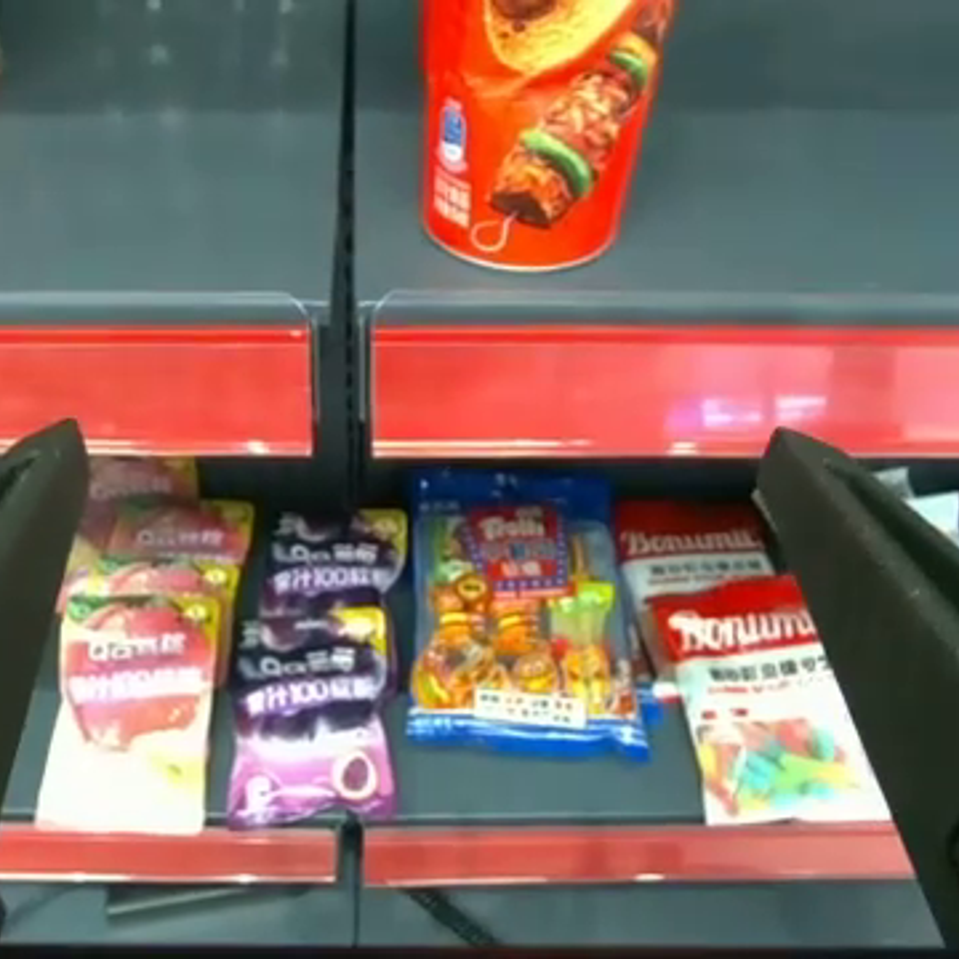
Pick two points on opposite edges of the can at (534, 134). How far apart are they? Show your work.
Actual span ≈ 6.2 cm
Opposite edges: (428, 133), (641, 136)
Span in the image = sqrt((641 - 428)^2 + (136 - 133)^2) = 213 px
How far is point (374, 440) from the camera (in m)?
0.267
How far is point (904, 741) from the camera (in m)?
0.094
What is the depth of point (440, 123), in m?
0.260
